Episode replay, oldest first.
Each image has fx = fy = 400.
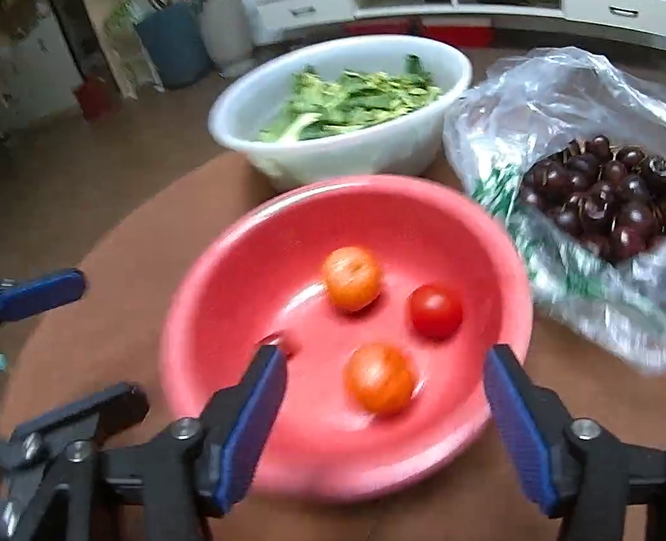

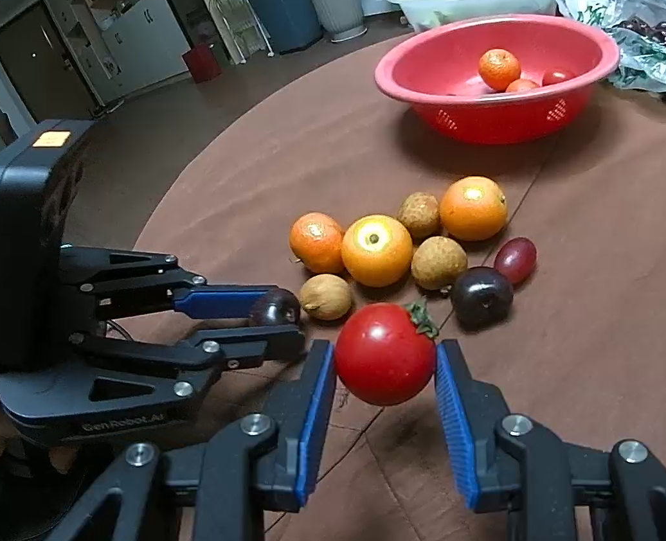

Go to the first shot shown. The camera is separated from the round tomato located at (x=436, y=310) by 21.1 cm.
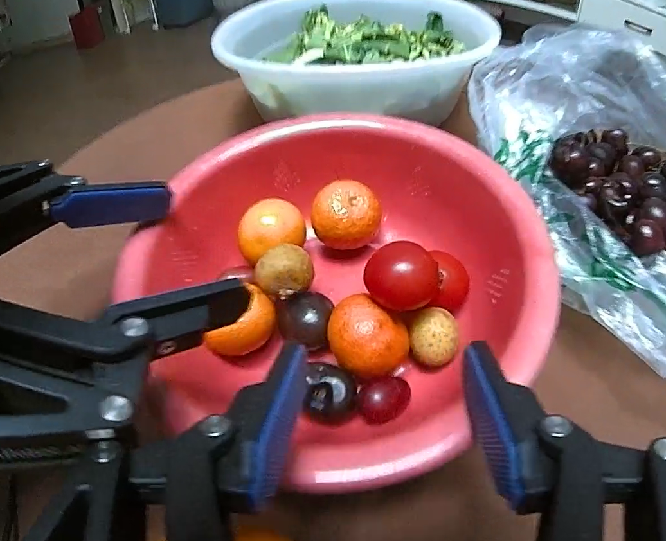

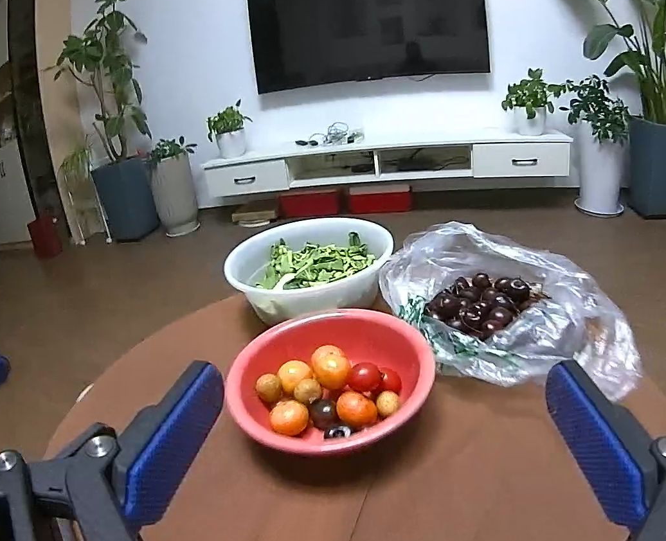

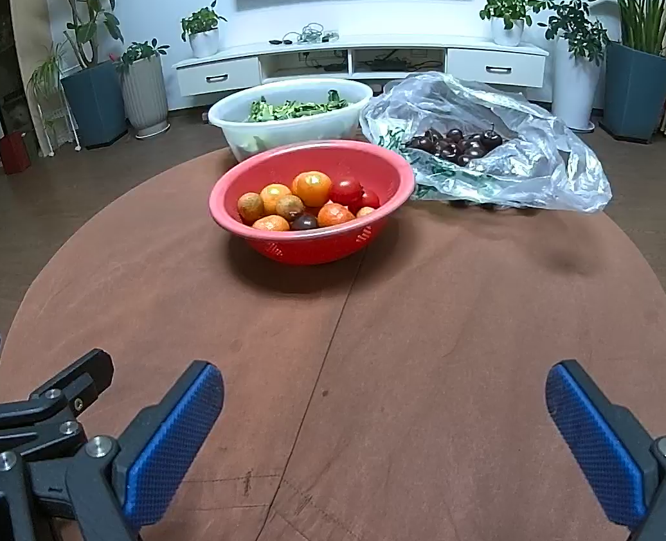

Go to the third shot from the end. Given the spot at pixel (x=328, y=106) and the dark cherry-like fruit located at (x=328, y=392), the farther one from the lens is the spot at pixel (x=328, y=106).
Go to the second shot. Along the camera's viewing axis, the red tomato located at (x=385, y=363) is 10.6 cm out.
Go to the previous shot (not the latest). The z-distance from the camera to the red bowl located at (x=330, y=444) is 27.2 cm.
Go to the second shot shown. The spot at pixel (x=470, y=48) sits 31.7 cm from the camera.
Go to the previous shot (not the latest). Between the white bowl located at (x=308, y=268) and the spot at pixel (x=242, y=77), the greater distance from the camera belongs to the spot at pixel (x=242, y=77).
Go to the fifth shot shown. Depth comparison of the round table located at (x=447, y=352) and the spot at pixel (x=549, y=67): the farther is the spot at pixel (x=549, y=67).
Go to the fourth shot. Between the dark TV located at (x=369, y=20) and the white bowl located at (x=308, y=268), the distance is 190.1 cm.
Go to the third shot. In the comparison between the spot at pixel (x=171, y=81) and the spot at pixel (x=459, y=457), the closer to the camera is the spot at pixel (x=459, y=457).
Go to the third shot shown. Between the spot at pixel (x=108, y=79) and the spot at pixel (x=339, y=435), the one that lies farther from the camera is the spot at pixel (x=108, y=79).
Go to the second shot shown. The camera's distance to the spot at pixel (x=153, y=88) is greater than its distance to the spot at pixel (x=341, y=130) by 336.7 cm.
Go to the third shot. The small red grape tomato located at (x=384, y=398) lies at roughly 15.4 cm from the camera.
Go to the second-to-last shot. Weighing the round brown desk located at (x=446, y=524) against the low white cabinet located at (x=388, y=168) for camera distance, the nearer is the round brown desk.
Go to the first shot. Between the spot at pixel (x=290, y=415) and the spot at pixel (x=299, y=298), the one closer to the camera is the spot at pixel (x=290, y=415).
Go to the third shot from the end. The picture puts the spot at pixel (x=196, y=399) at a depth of 13.5 cm.
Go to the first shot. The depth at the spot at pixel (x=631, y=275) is 16.3 cm.
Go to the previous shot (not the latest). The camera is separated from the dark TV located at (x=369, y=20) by 183.8 cm.
